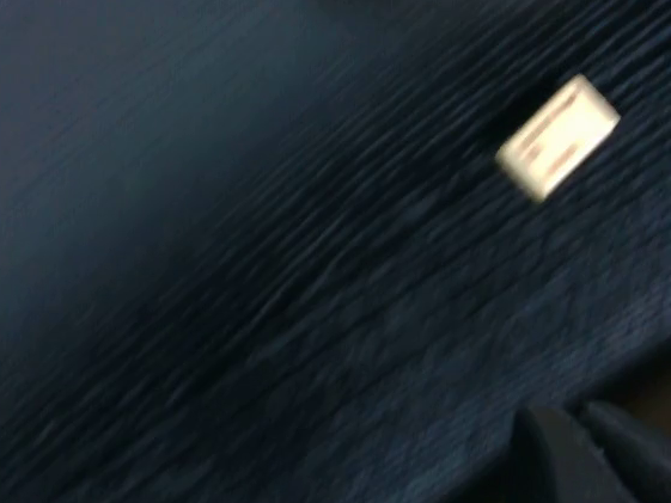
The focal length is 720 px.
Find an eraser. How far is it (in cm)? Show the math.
Location: (557, 137)
Edges: (514, 181), (601, 94)
Apparent span = √((601 − 514)² + (181 − 94)²) = 123 px
Physical span ≈ 3.9 cm
Depth = focal length × physical span / apparent span = 720 × 3.9 / 123 = 22.8 cm
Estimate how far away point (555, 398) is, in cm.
24.1
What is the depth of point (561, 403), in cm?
24.1
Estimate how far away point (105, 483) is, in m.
0.247
